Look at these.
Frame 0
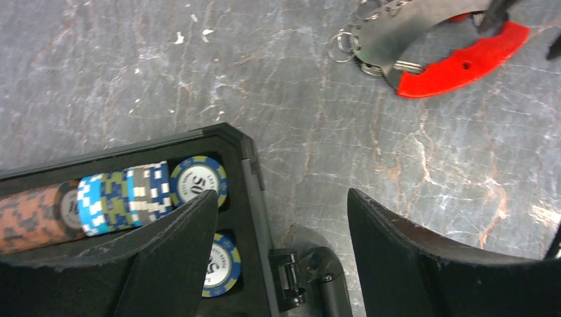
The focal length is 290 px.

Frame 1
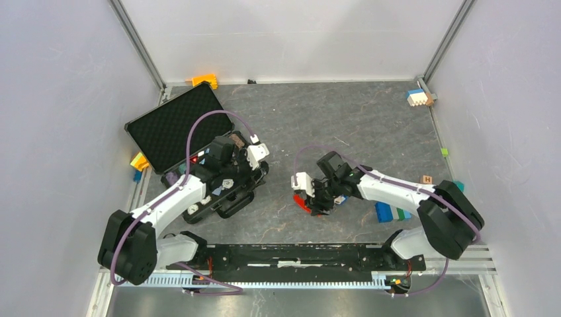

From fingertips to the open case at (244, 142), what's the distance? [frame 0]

51mm

